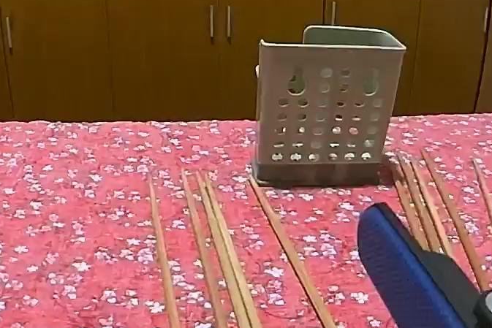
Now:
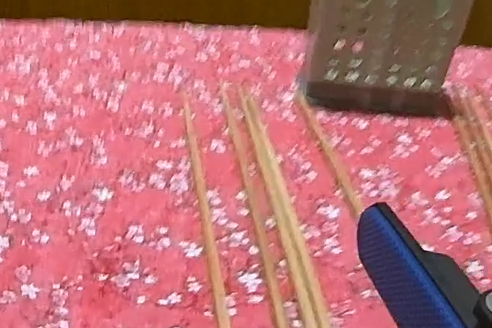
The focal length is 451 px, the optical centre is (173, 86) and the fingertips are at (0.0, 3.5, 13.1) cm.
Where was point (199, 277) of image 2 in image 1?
out of view
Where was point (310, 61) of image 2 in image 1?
[259, 147]
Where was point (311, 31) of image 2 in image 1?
[259, 119]
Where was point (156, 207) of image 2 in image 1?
[127, 275]
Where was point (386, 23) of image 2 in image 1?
[322, 108]
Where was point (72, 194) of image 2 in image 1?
[56, 267]
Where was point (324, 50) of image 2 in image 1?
[268, 136]
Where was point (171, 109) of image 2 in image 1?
[139, 195]
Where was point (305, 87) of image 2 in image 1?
[256, 169]
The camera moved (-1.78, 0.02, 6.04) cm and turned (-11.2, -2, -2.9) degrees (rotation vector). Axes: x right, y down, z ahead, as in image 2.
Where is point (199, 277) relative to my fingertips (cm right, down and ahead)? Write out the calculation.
In image 1: out of view, so can't triangulate
Depth by eye ≈ 22.3 cm
Right of the camera ≈ 1.4 cm
Down from the camera ≈ 10.1 cm
Offset = (right, down, depth) − fingertips = (1.4, 10.1, 22.3) − (0.0, 3.5, 13.1) = (1.4, 6.6, 9.2) cm
Would closing now pinch that exact spot? no
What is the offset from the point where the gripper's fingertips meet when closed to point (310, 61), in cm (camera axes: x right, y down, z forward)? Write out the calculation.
In image 1: (259, 147)
Lens distortion: too large to triangulate
Depth by eye ≈ 34.9 cm
Right of the camera ≈ 10.9 cm
Down from the camera ≈ -1.9 cm
Offset = (right, down, depth) − fingertips = (10.9, -1.9, 34.9) − (0.0, 3.5, 13.1) = (10.9, -5.4, 21.8) cm
Would closing now pinch that exact spot? no
